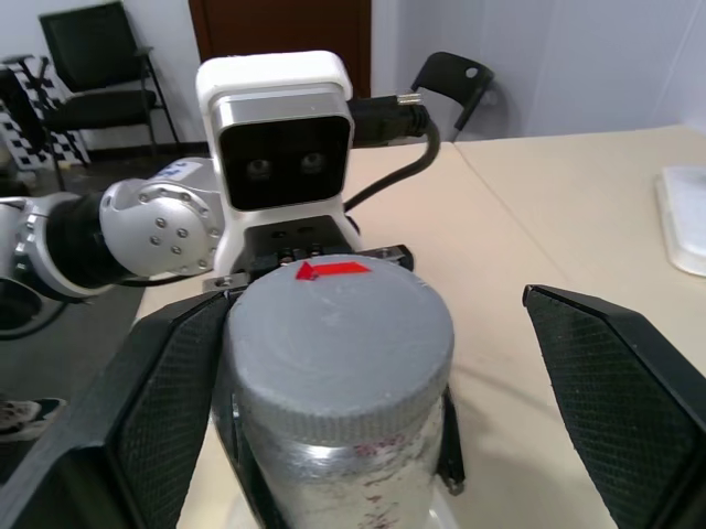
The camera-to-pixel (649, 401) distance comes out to 6.4 centimetres.
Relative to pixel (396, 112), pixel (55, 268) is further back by 7.9 centimetres.
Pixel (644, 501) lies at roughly 6.4 centimetres from the camera.
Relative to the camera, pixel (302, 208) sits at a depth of 16.4 centimetres.
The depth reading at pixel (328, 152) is 14.1 centimetres.
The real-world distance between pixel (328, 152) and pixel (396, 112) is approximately 3.8 centimetres.
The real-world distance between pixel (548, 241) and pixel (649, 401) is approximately 44.0 centimetres.
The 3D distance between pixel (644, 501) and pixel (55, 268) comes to 27.2 centimetres.
